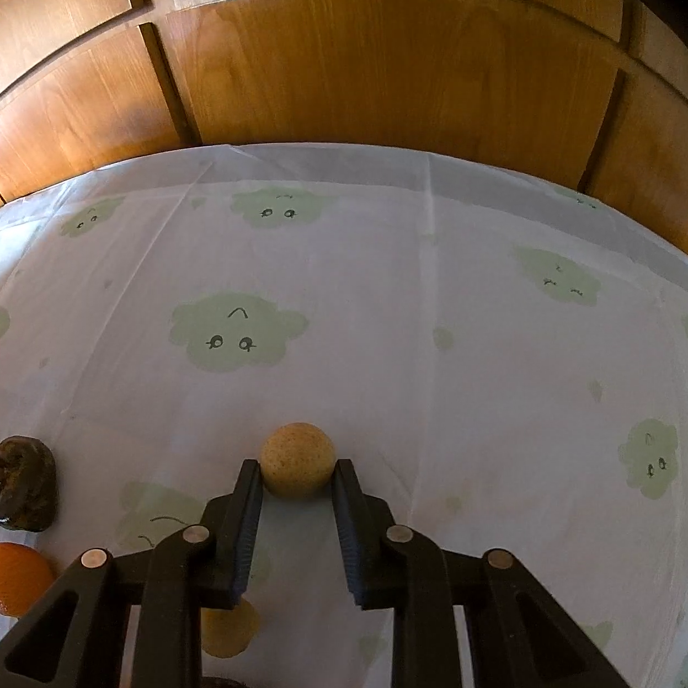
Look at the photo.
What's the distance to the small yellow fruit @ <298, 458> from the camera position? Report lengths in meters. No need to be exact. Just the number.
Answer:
0.10
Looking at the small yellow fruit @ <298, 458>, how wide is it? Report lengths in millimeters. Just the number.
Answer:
25
